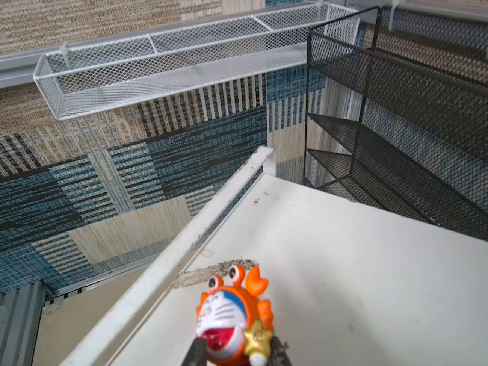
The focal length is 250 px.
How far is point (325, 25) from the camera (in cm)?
36.6
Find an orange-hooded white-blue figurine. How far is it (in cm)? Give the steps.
Pixel: (236, 328)
Opposite edges: (207, 347), (269, 342)
Size in the image = sqrt((269 - 207)**2 + (347 - 342)**2) = 62 px
Real size ~ 2.2 cm
Distance from the camera = focal length * real size / size in the image = 250 * 2.2 / 62 = 8.9 cm
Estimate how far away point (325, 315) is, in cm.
12.7
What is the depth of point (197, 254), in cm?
16.0
